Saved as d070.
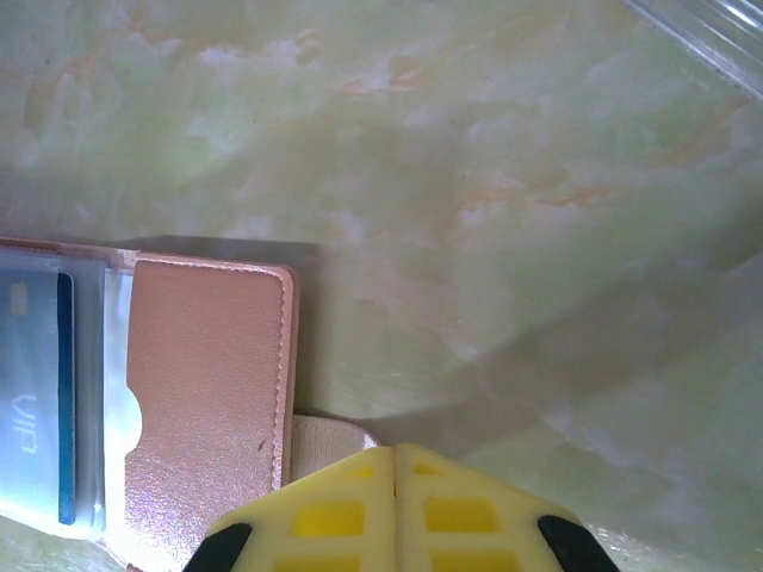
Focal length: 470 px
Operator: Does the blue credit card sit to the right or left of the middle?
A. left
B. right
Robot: A.
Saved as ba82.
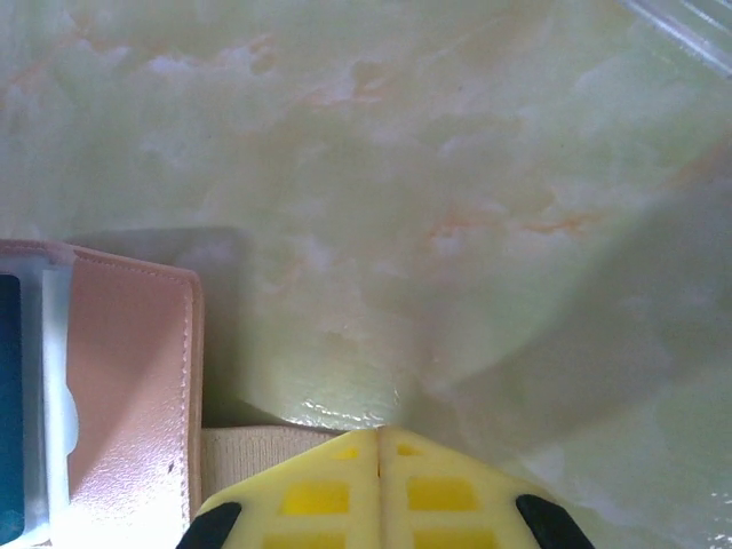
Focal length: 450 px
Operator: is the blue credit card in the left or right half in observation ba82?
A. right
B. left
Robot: B.
